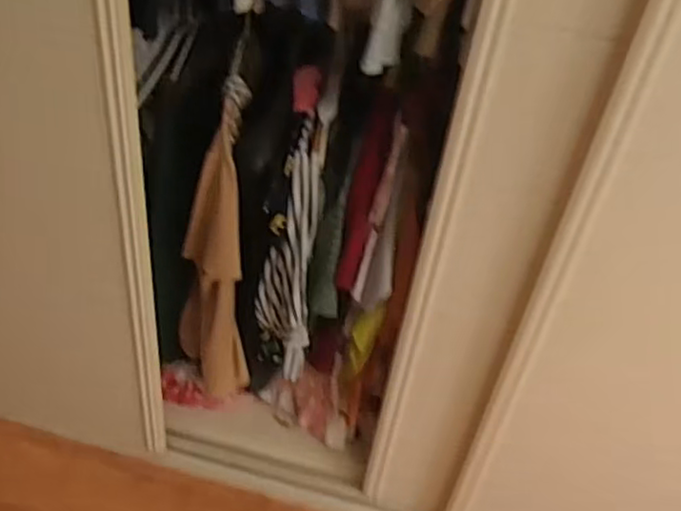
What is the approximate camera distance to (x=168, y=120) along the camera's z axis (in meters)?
1.213

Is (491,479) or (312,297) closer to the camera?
(312,297)

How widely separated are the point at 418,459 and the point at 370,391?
0.182 meters

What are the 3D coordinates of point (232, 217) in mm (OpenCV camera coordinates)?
(-192, -67, 1219)

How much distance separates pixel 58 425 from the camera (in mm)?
1825

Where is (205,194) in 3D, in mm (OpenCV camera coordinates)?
(-236, -107, 1192)

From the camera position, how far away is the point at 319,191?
3.867 ft

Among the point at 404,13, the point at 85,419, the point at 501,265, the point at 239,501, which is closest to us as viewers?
the point at 404,13

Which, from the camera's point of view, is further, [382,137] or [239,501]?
[239,501]

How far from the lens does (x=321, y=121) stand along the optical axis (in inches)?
45.09

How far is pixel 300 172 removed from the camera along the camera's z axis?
113.7 cm

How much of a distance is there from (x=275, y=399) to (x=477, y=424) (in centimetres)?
51.4

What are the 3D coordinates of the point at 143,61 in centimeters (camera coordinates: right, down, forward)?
(-36.3, -35.7, 125.8)

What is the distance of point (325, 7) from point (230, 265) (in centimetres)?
49.7

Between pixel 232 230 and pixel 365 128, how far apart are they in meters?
0.303

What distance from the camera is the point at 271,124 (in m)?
1.150

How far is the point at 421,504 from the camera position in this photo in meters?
1.518

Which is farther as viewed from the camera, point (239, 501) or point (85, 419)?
point (85, 419)

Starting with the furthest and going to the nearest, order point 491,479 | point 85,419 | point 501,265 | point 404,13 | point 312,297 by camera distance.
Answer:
point 85,419 → point 491,479 → point 312,297 → point 501,265 → point 404,13

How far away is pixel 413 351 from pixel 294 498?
55.4cm

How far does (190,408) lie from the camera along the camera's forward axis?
1.614m

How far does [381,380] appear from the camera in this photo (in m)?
1.392

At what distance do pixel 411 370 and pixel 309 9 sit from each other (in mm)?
668
